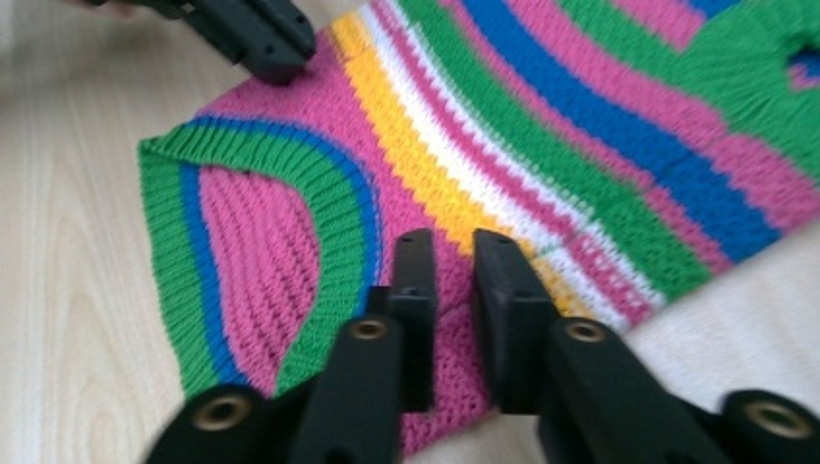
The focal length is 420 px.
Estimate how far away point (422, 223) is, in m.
0.127
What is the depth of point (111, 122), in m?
0.207
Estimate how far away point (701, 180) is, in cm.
11.8
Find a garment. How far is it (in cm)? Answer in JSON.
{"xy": [590, 126], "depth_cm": 13.3}
